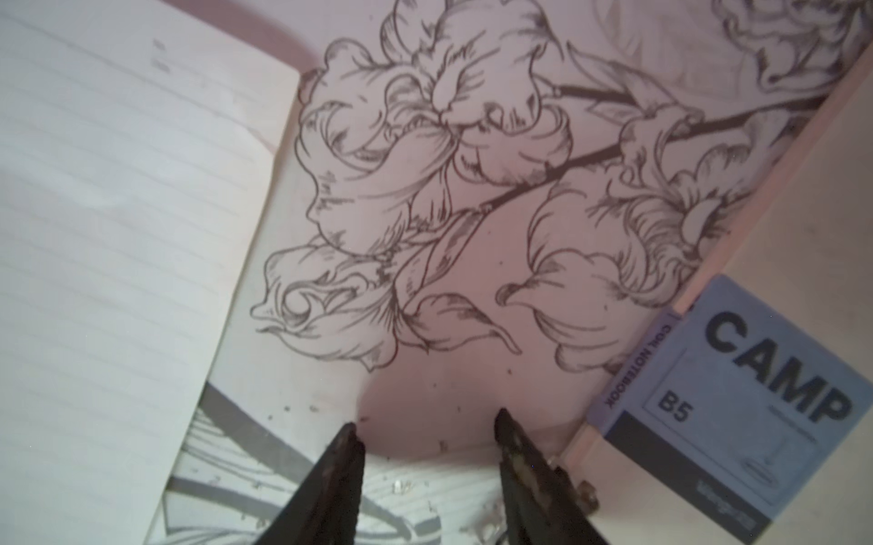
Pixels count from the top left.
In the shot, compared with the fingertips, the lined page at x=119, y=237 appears higher.
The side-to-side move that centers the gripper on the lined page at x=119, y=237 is 98 millimeters to the left.
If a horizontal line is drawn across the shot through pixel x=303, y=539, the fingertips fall above it.
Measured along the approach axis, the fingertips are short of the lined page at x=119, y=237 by 26 millimeters.
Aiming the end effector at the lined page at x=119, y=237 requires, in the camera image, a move up.
